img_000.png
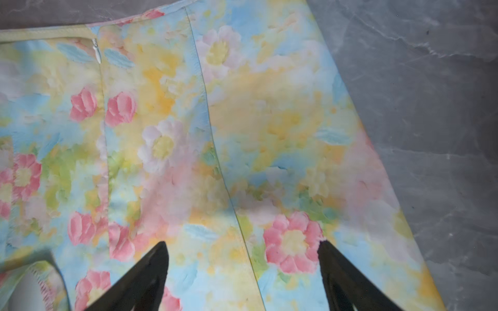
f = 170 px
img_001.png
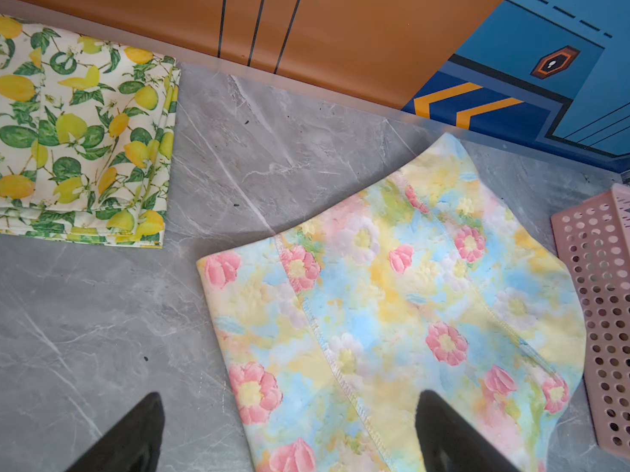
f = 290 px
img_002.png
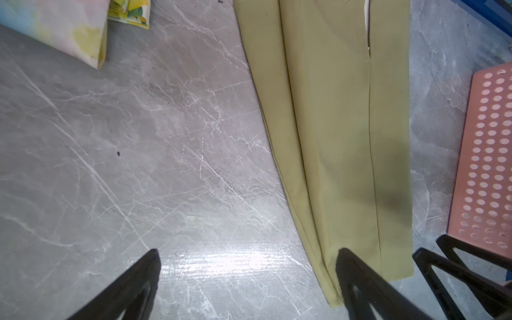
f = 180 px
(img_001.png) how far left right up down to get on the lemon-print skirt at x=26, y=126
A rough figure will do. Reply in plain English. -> I'd say 21 cm to the left and 6 cm up.
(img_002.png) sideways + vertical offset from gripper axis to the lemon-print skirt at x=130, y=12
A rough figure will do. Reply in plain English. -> Move the gripper 10 cm to the left and 12 cm up.
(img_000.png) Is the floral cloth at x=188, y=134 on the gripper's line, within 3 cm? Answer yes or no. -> no
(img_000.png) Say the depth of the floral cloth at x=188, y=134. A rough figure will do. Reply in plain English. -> The floral cloth at x=188, y=134 sits about 16 cm away.
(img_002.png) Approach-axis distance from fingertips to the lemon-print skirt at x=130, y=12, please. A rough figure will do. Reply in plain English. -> The lemon-print skirt at x=130, y=12: 13 cm.
